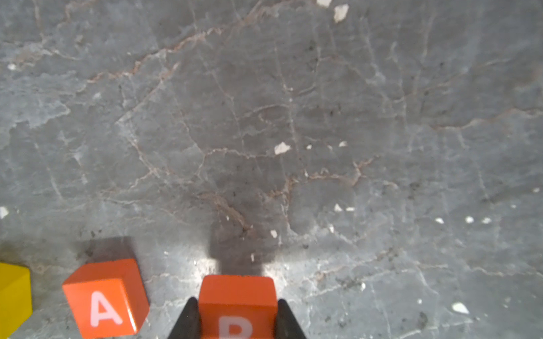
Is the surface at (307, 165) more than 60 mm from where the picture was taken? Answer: Yes
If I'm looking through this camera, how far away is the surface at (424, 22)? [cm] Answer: 9.5 cm
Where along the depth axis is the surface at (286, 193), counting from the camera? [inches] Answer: 4.1 in
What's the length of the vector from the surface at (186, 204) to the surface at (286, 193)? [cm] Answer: 4.6 cm
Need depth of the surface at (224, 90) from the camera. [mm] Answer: 91 mm
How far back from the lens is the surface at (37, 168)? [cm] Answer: 8.8 cm
